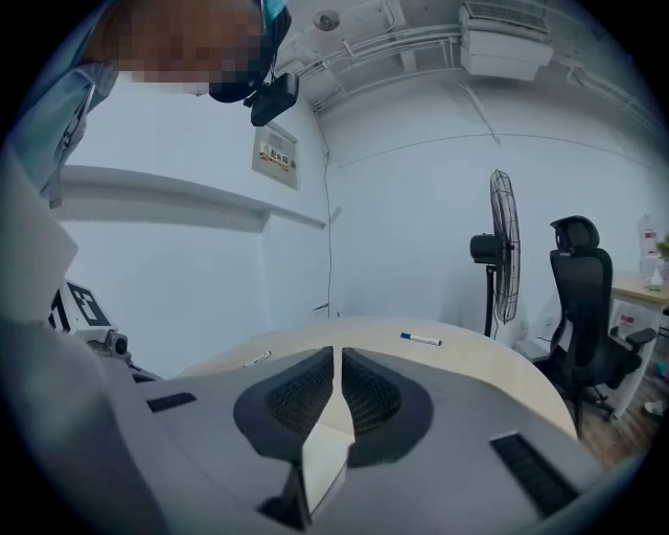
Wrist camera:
In camera coordinates, the spot at pixel [427, 352] has a depth of 0.4 meters.
The photo places the spot at pixel [482, 242] at a depth of 0.7 meters.
Of the spot at pixel [429, 210] and the spot at pixel [322, 129], the one in front from the camera's view is the spot at pixel [429, 210].
The spot at pixel [435, 188] has a depth from the camera of 1.2 meters.
